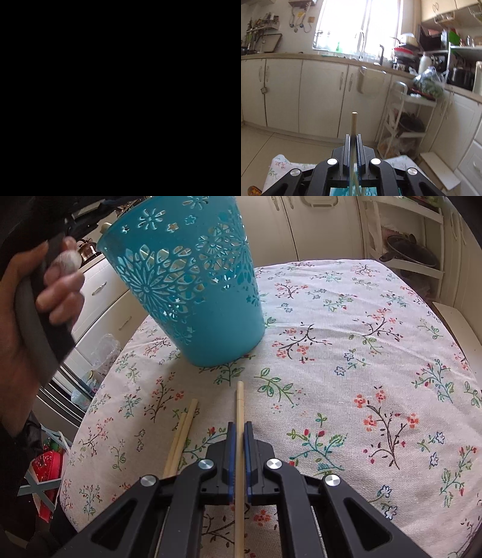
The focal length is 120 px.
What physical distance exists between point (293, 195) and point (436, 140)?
3.369 ft

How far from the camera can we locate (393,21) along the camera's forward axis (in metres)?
1.449

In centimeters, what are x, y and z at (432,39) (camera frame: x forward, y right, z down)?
(118.3, 91.2, -76.1)

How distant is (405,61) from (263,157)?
168.6 centimetres

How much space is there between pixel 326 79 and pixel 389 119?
0.621 meters

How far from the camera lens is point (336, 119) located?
1.002 metres

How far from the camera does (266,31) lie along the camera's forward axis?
1019mm

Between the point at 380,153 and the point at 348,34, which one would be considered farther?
the point at 348,34

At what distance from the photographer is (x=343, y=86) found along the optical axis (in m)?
0.942

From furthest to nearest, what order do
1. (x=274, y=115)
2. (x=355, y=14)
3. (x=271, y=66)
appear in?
(x=355, y=14), (x=274, y=115), (x=271, y=66)

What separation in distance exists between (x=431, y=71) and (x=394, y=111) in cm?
44.2

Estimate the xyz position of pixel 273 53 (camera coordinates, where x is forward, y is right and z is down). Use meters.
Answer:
(0.752, -0.721, -0.394)

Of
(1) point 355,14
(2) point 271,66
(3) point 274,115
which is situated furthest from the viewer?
(1) point 355,14

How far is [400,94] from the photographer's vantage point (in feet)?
2.658

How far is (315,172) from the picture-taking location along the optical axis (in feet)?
0.202

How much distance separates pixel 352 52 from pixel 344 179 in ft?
4.973

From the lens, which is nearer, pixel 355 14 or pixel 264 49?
pixel 264 49

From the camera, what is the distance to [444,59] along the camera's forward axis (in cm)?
95.4

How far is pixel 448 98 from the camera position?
0.739m

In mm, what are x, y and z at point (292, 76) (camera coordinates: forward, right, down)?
(842, -553, -181)

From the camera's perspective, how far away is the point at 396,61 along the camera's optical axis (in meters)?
1.439

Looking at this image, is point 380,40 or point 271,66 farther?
point 380,40

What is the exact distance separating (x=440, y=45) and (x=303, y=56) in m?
1.433
